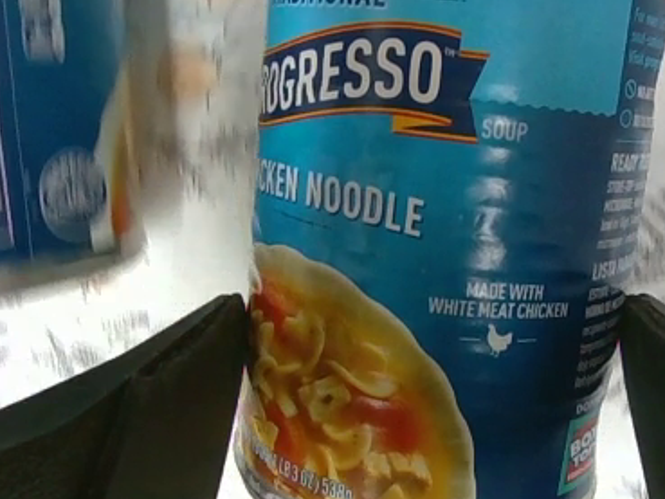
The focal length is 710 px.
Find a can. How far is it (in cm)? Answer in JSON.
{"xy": [458, 76], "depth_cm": 10.9}
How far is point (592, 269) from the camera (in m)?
0.124
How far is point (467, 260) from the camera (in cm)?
11.4
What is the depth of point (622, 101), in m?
0.120
